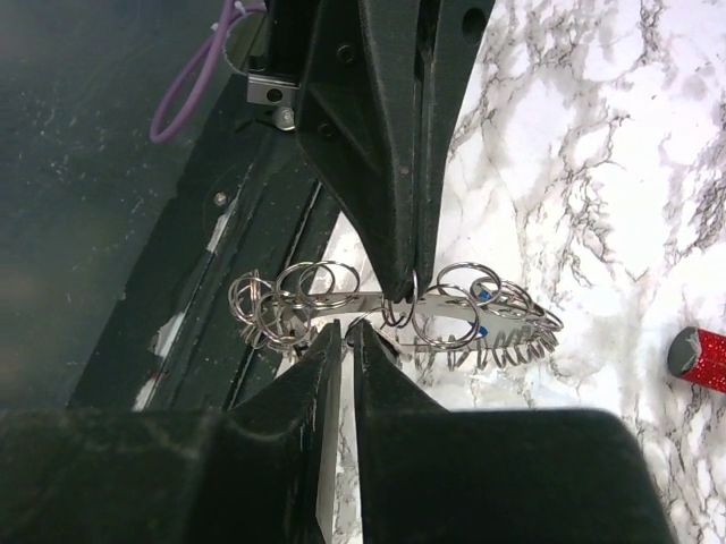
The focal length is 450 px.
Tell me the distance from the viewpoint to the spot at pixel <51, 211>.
~0.412 m
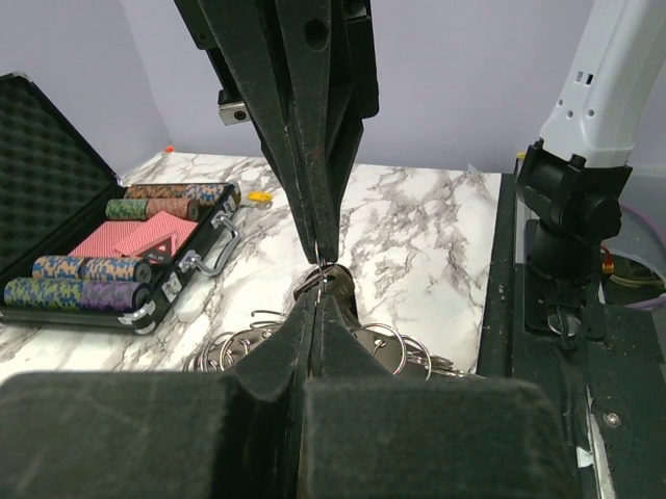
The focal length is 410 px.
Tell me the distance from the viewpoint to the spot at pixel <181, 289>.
~0.495 m
